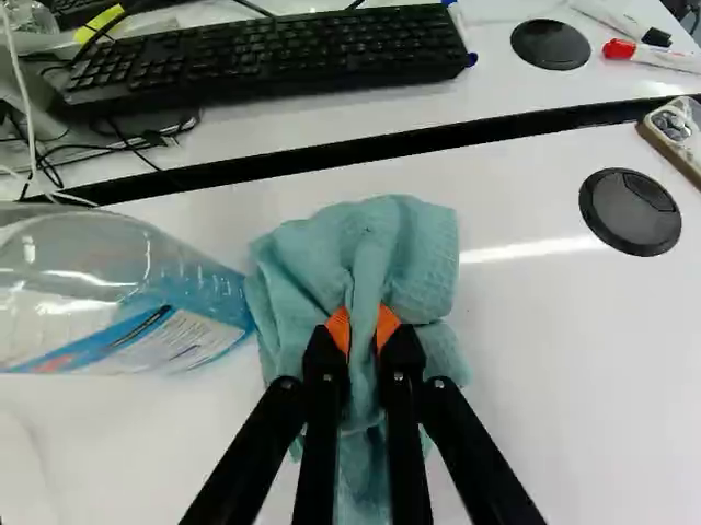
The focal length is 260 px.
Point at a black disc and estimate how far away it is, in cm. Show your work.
Pixel: (549, 44)
Opposite edges: (512, 37), (590, 52)
Size in pixels = √((590 − 512)² + (52 − 37)²) = 79 px
Real size ≈ 9.0 cm
Depth = focal length × real size / size in pixels = 260 × 9.0 / 79 = 29.6 cm
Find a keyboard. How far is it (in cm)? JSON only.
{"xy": [310, 54], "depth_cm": 26.8}
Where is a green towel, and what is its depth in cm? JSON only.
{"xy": [386, 248], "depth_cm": 15.4}
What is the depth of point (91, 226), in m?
0.108
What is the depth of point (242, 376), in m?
0.207
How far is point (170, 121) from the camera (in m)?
0.281
